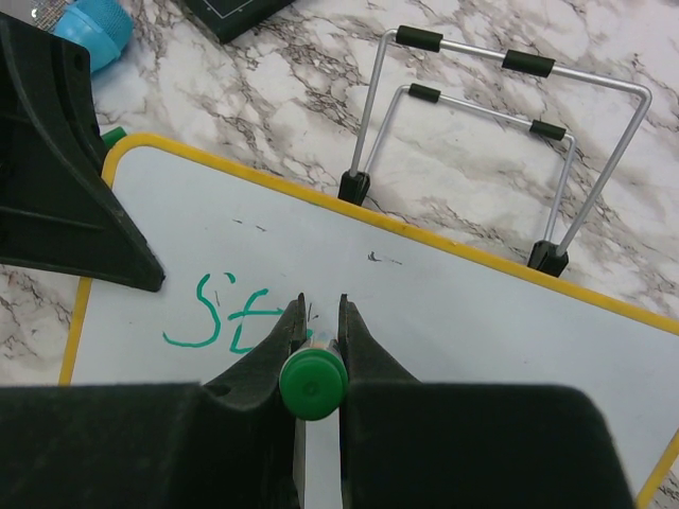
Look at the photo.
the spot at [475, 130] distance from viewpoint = 34.9cm.
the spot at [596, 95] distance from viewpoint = 35.9cm.
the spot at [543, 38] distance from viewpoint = 38.1cm.
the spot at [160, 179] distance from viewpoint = 19.2cm.
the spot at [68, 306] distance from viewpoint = 30.7cm.
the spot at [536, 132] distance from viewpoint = 33.9cm.
